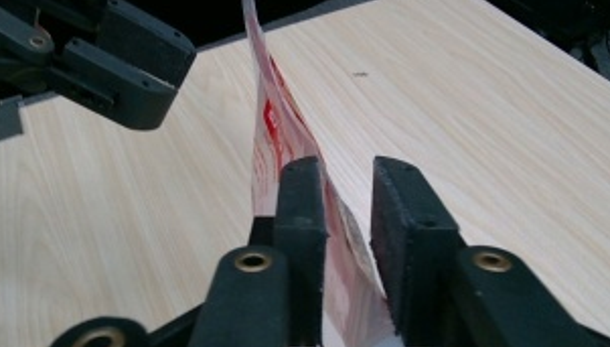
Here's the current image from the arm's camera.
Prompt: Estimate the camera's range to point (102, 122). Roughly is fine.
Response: 15 inches

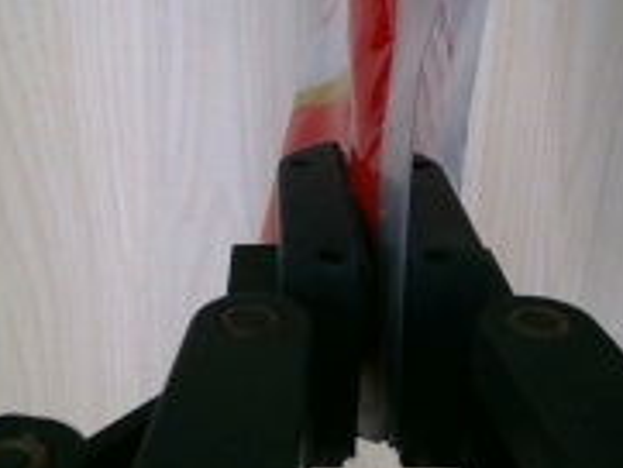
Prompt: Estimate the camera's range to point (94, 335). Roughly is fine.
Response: 17 inches

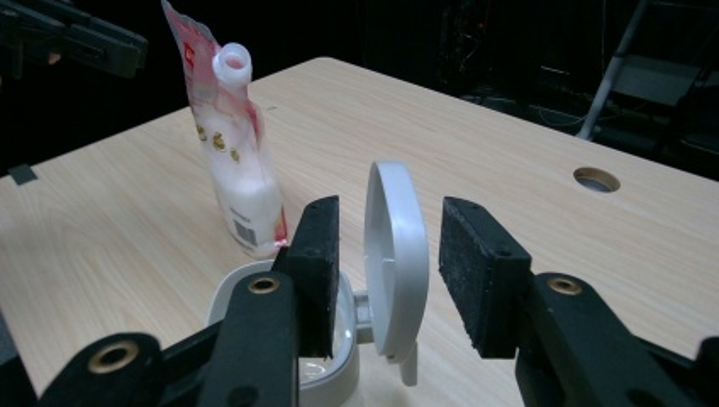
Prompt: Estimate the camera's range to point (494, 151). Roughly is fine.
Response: 19 inches

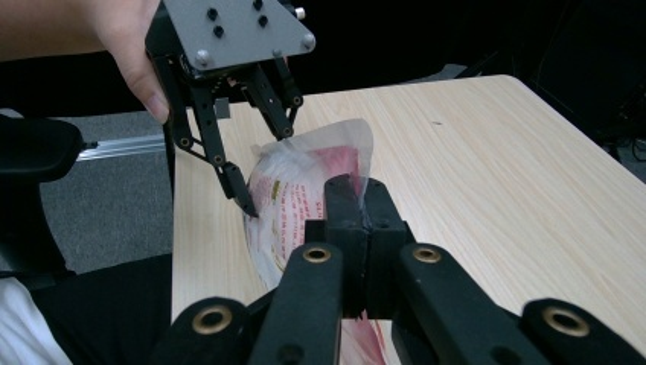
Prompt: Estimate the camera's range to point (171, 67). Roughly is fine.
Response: 7 inches

